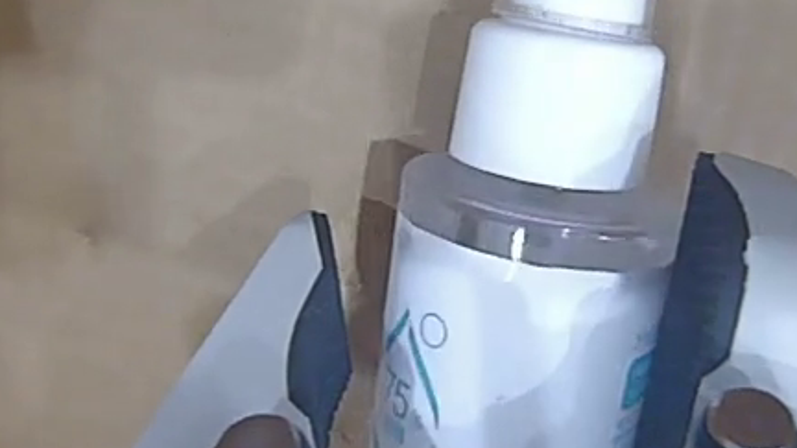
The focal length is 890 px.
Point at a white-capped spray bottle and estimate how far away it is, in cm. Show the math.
Position in the image: (532, 238)
Opposite edges: (392, 275), (659, 311)
Size in pixels = sqrt((659 - 392)^2 + (311 - 275)^2) = 269 px
Actual size ≈ 3.4 cm
Depth = focal length * actual size / size in pixels = 890 * 3.4 / 269 = 11.2 cm
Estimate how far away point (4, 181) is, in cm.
14.1
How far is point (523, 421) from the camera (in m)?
0.110
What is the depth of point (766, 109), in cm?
13.3
